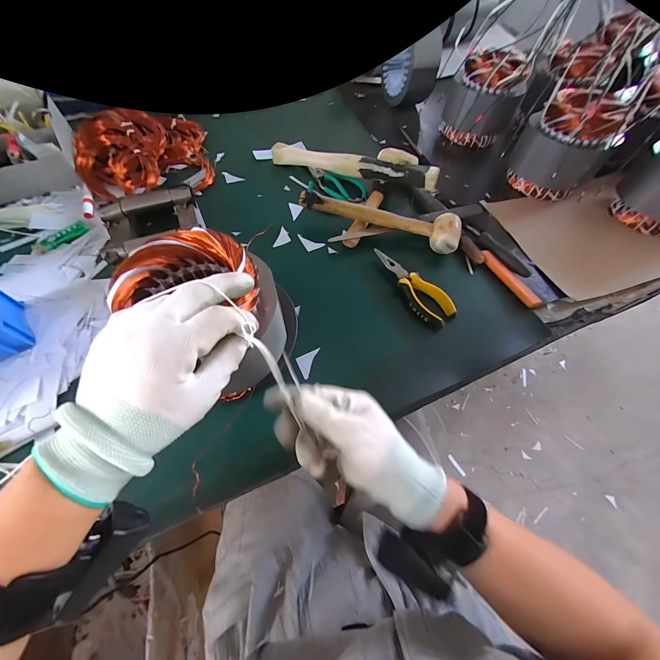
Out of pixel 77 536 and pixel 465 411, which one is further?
pixel 465 411

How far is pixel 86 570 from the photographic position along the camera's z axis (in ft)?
0.665

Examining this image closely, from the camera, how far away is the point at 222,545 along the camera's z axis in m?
0.465

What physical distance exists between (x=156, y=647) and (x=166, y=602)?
0.178 ft

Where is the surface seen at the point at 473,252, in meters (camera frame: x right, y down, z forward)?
(0.236, -0.129, 0.467)

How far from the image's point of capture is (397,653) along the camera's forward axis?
22.9cm

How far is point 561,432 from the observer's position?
3.785ft

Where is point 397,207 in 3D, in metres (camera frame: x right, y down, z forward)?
(0.136, -0.247, 0.571)

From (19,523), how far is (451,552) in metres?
0.308

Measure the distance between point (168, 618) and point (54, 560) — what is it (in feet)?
1.694

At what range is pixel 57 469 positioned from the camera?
17.2cm

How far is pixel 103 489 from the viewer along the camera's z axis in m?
0.185

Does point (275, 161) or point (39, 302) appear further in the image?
point (275, 161)

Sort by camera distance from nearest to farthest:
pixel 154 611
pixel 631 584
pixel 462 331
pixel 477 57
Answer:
pixel 462 331
pixel 154 611
pixel 477 57
pixel 631 584

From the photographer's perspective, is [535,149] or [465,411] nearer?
[535,149]

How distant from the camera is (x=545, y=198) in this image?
0.600 m

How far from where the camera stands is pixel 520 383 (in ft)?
4.094

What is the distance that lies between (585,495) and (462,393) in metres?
0.541

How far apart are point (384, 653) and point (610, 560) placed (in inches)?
49.79

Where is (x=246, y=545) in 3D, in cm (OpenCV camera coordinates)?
(-12.8, 33.1, 43.4)

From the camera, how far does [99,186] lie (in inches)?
20.60

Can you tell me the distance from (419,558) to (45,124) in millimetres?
838

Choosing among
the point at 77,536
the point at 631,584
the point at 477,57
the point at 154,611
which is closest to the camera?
the point at 77,536
